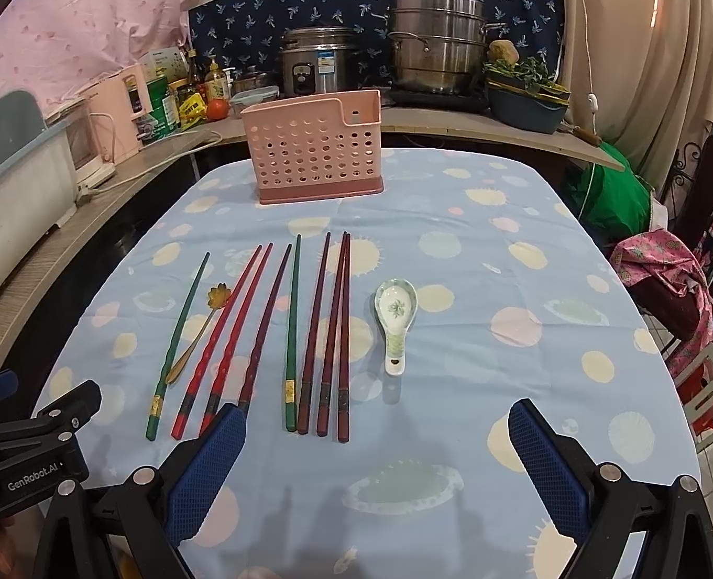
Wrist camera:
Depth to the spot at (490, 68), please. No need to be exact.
69 centimetres

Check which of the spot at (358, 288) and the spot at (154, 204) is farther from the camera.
The spot at (154, 204)

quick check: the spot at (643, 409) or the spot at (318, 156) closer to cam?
The spot at (643, 409)

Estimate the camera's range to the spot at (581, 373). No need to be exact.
21 centimetres

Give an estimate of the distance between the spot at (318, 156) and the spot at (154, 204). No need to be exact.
50 centimetres

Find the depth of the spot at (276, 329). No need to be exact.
28 centimetres

